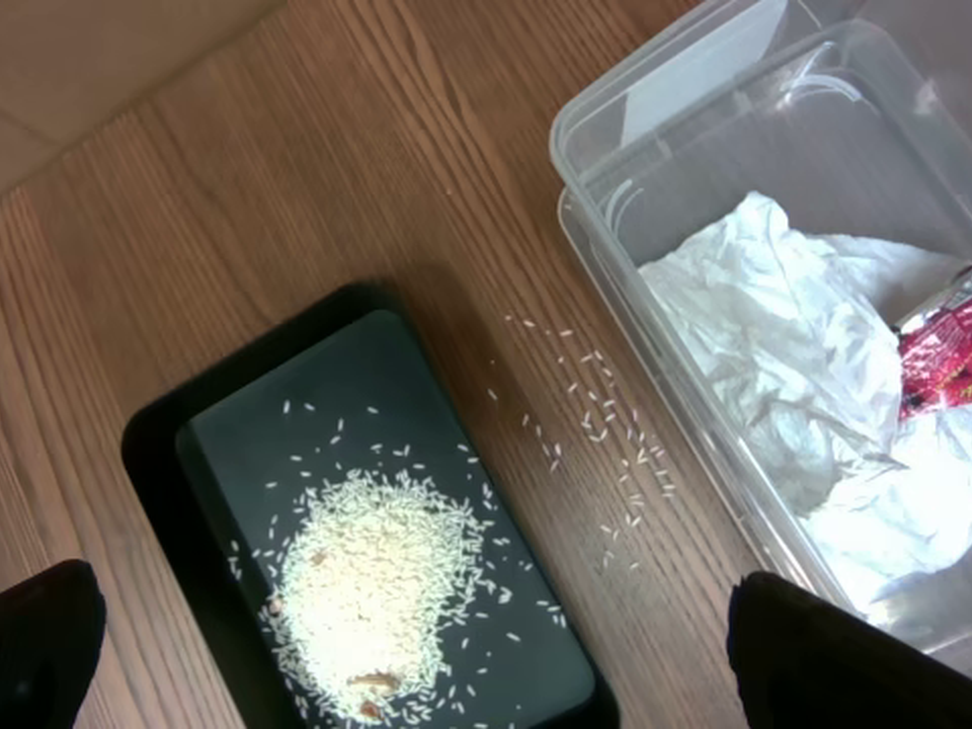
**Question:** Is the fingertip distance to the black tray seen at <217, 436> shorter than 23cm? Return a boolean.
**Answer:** false

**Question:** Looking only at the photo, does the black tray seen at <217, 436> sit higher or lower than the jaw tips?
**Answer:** higher

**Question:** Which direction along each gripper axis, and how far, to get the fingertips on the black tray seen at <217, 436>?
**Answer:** left by 12.5cm / down by 14.7cm / forward by 27.7cm

